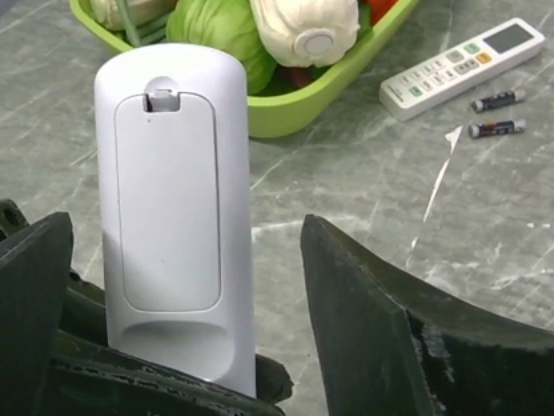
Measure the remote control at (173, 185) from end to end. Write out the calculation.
Real size: about 9.3 cm
Opposite edges: (168, 44), (180, 369)
Apparent size = sqrt((180 - 168)^2 + (369 - 44)^2) = 325 px
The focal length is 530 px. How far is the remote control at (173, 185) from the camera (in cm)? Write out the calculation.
Depth = focal length * real size / apparent size = 530 * 9.3 / 325 = 15.2 cm
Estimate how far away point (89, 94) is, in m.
0.524
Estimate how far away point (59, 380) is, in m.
0.137
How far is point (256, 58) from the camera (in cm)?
41.6
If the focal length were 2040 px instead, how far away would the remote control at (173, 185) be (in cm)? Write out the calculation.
Depth = focal length * real size / apparent size = 2040 * 9.3 / 325 = 58.4 cm
